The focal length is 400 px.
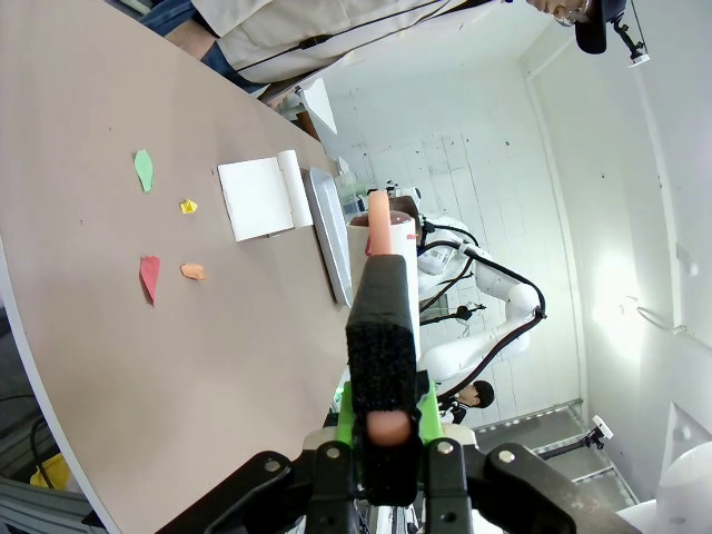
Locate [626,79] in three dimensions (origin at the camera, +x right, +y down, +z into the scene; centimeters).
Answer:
(164.1, -130.3, 188.6)

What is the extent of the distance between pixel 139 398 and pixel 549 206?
4155mm

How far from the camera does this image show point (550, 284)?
12.741 ft

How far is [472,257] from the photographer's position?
139.6cm

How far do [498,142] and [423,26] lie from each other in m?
3.446

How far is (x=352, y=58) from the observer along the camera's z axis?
748 mm

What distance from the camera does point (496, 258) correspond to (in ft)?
13.008

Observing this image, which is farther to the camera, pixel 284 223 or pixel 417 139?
pixel 417 139

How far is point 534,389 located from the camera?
161.92 inches

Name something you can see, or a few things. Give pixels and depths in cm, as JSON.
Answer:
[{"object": "black foam block", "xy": [382, 323], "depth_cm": 10.1}]

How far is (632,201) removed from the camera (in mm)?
2290

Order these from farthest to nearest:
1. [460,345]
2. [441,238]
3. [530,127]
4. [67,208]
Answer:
[530,127] > [441,238] > [460,345] > [67,208]

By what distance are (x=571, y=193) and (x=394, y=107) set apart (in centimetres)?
199.2

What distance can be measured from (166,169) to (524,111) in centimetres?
413.8

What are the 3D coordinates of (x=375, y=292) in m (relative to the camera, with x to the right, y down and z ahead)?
(0.003, 0.001, 0.120)

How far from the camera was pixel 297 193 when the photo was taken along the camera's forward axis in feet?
1.728

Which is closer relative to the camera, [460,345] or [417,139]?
[460,345]

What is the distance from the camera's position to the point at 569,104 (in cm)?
283.4
